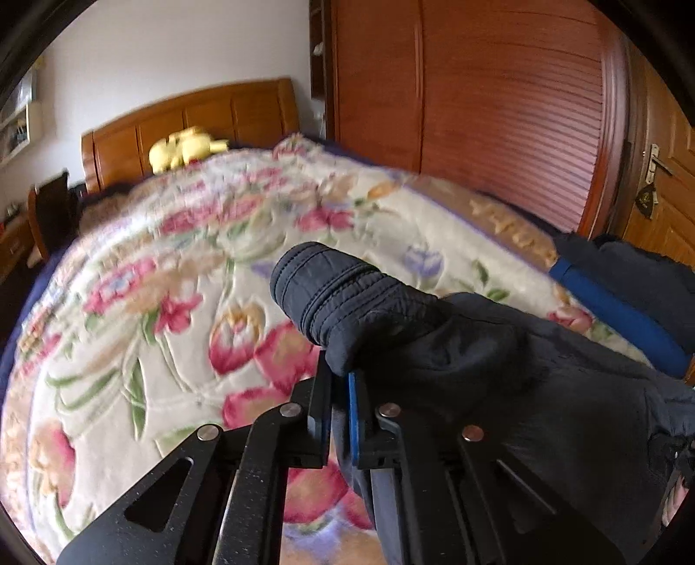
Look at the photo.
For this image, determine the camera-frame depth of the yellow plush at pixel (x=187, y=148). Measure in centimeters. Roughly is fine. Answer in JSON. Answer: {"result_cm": 104}
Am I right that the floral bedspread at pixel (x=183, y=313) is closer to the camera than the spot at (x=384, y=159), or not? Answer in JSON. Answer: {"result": true}
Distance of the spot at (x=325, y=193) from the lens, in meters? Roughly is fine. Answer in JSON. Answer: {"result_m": 0.72}
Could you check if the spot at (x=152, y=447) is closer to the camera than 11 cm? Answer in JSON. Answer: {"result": false}
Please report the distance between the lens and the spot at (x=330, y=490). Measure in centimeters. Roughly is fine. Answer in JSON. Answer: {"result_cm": 19}
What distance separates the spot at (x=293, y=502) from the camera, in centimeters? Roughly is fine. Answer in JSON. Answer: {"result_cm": 18}
